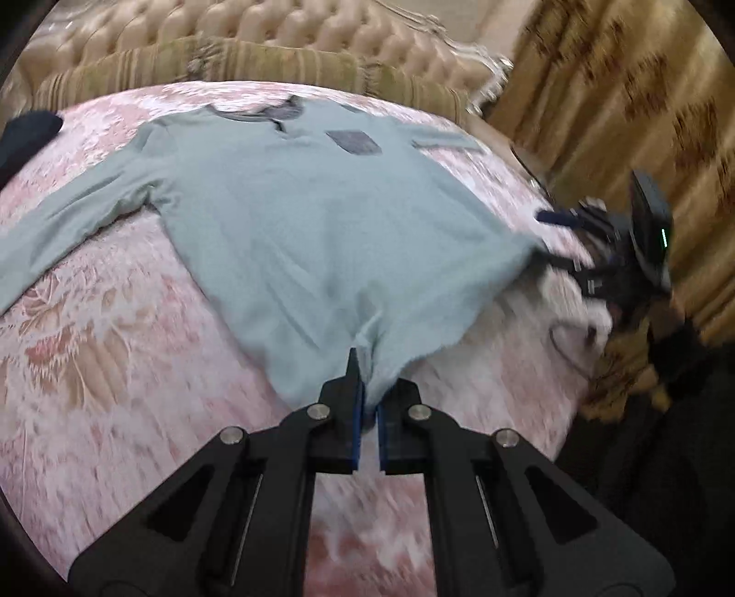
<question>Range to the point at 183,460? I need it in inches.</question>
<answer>4.0</answer>
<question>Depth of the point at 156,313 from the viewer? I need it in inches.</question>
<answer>5.5</answer>
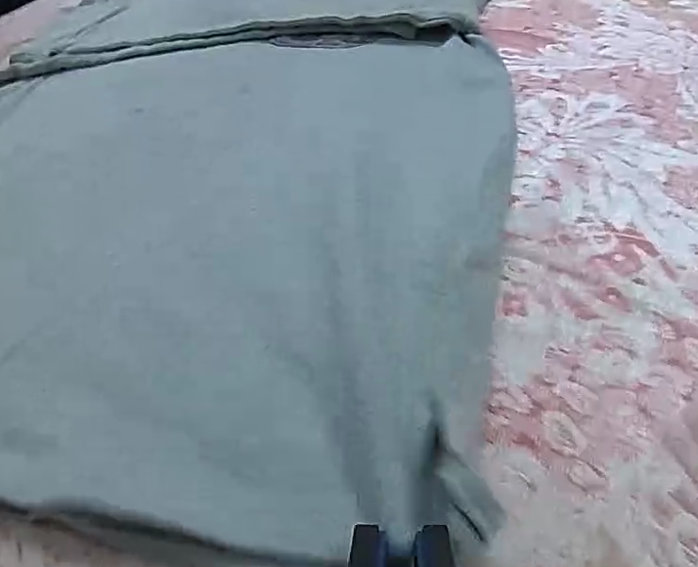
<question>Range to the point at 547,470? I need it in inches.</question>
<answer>5.4</answer>
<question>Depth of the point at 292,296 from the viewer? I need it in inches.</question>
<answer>7.2</answer>
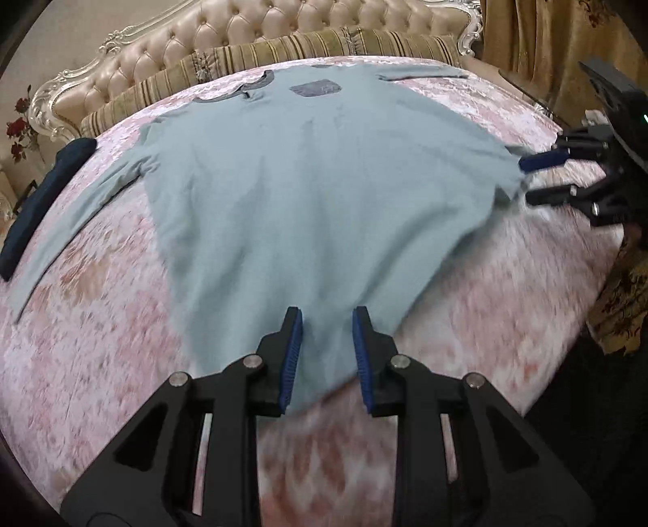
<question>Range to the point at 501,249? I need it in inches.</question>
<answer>6.0</answer>
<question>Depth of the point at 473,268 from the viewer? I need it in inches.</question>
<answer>5.7</answer>
